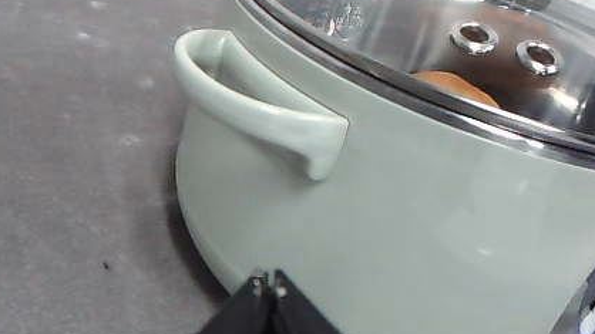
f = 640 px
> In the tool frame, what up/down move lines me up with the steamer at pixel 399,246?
Go 3.7 cm down.
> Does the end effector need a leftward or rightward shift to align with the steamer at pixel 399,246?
From what I can see, right.
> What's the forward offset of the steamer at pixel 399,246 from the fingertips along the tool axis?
The steamer at pixel 399,246 is 8.9 cm ahead.
